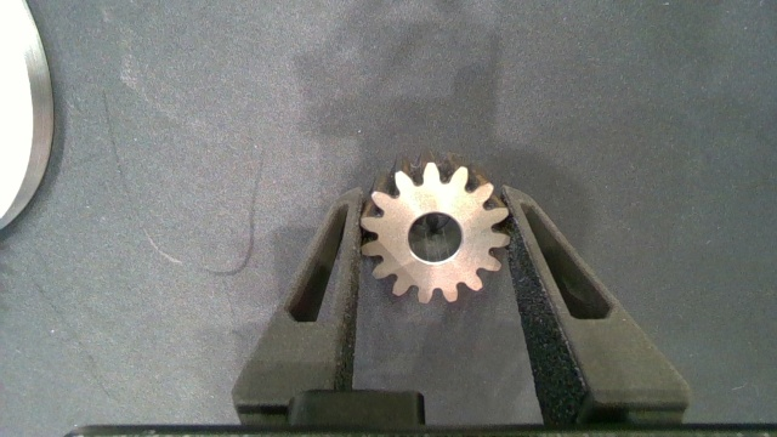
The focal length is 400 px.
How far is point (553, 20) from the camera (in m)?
0.11
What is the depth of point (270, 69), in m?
0.12
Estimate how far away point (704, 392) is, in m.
0.16
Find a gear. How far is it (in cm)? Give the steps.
Pixel: (438, 238)
Edges: (432, 160), (437, 287)
Size in pixels = √((437 − 432)² + (287 − 160)²) = 127 px
Real size ≈ 3.6 cm
Distance from the camera = focal length × real size / size in pixels = 400 × 3.6 / 127 = 11.3 cm
